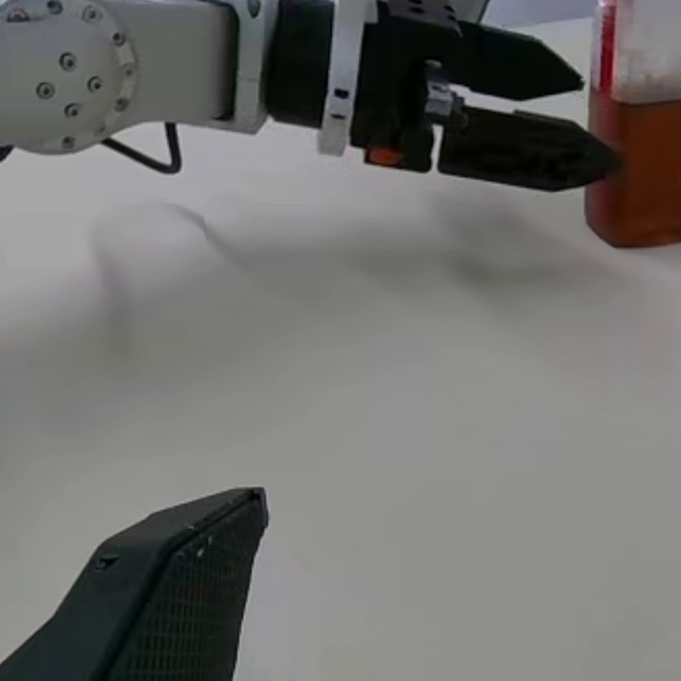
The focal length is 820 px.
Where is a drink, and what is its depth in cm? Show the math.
Pixel: (659, 201)
Edges: (658, 245), (661, 104)
Size in pixels = sqrt((661 - 658)^2 + (245 - 104)^2) = 141 px
True size ≈ 6.3 cm
Depth = focal length * true size / size in pixels = 820 * 6.3 / 141 = 36.6 cm
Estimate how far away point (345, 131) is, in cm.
32.0
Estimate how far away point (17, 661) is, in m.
0.063
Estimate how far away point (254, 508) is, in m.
0.101
